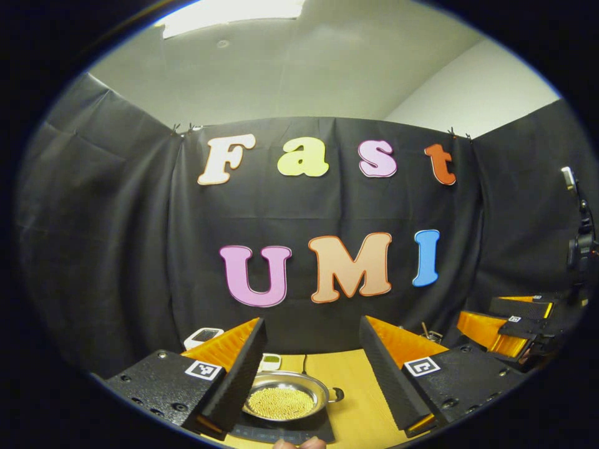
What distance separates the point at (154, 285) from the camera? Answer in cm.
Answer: About 67.9 cm.
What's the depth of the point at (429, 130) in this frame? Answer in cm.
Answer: Depth: 84.1 cm.
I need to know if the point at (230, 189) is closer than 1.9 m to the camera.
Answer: Yes.
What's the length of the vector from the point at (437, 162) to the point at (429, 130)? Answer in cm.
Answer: Around 25.7 cm.
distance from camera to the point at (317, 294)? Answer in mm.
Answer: Approximately 745 mm.
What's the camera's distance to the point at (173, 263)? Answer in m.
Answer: Its depth is about 0.782 m.
